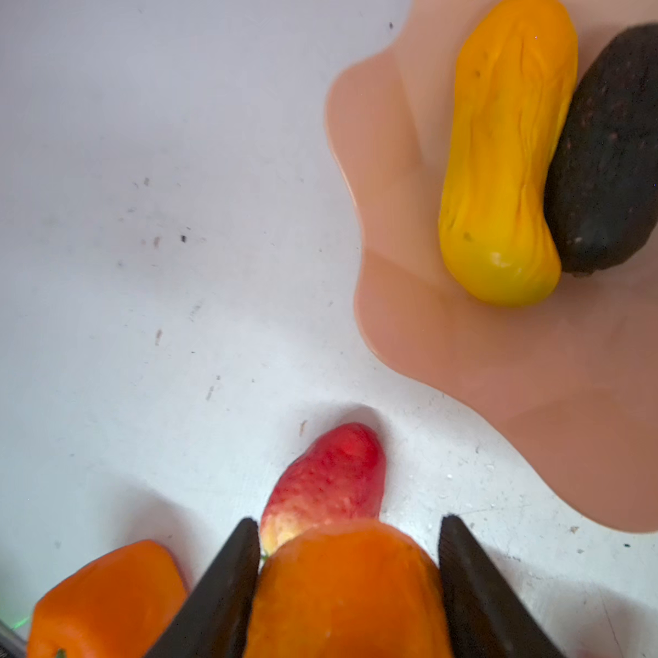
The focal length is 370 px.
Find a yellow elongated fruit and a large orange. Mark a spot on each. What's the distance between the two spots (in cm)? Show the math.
Yellow elongated fruit: pixel (516, 62), depth ≈ 14.0 cm
Large orange: pixel (349, 595), depth ≈ 6.8 cm
Difference across the image ≈ 15.4 cm
Depth difference = 14.0 - 6.8 = 7.2 cm
Straight-line distance = √(difference across the image² + depth difference²) = √(15.4² + 7.2²) = 17.0 cm
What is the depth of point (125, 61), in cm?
28.7
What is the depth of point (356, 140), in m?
0.17
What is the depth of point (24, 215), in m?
0.31
